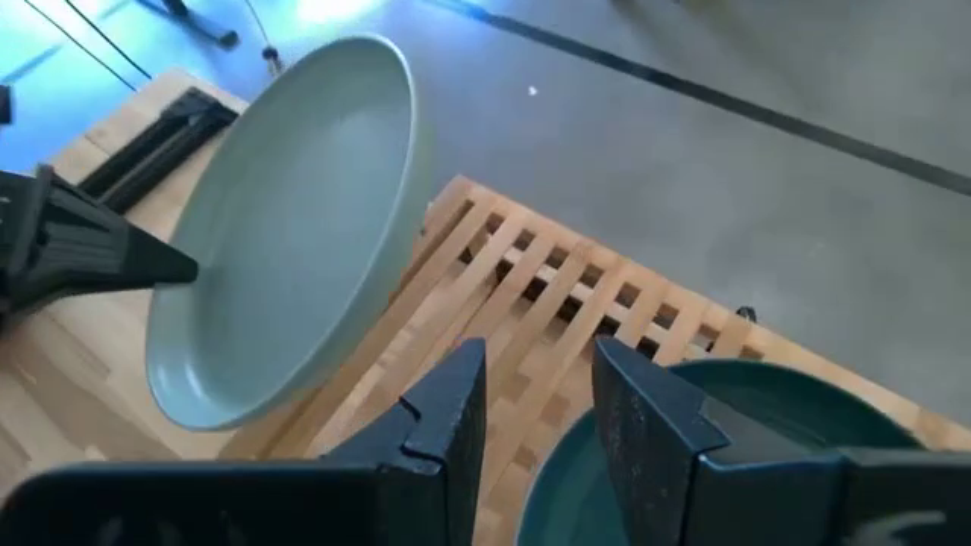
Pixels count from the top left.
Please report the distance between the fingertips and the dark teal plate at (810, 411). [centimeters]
19

